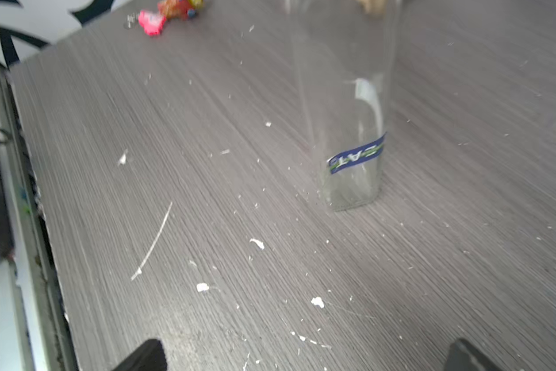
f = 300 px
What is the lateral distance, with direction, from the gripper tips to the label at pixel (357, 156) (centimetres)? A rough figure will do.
right 3
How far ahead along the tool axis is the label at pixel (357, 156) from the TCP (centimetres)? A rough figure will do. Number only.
14
